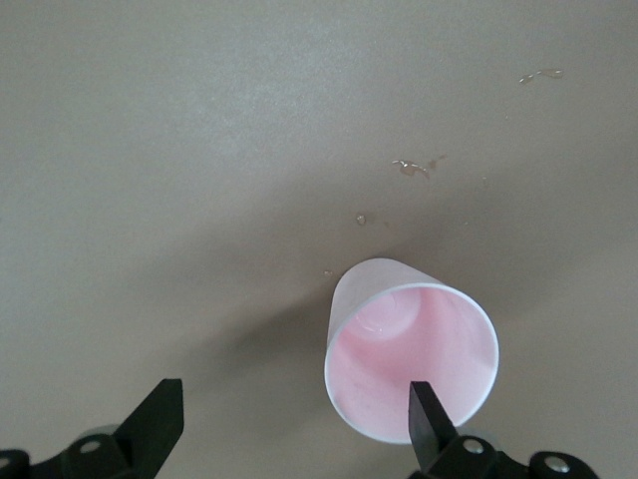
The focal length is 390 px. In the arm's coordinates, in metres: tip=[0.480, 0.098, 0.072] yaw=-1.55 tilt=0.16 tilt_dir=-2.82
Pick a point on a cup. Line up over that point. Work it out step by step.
Cup: pixel (411, 347)
Where the gripper would land: (299, 310)
Error right in the picture ≈ 0.067 m
Error up in the picture ≈ -0.016 m
Picture right, in the arm's axes = (cos(yaw), sin(yaw)) = (cos(-1.55), sin(-1.55)) = (0.021, -1.000)
Picture up, in the arm's axes = (-sin(yaw), cos(yaw)) = (1.000, 0.021)
Move = error right × picture right + error up × picture up = 0.067 × (0.021, -1.000) + (-0.016) × (1.000, 0.021) = (-0.015, -0.067) m
Target = tip + move = (0.480, 0.098) + (-0.015, -0.067) = (0.465, 0.031) m
Length of the move = √((-0.015)² + (-0.067)²) = 0.069 m
Lined up before the move (within 0.02 m)? 0.069 ≥ 0.02, so no
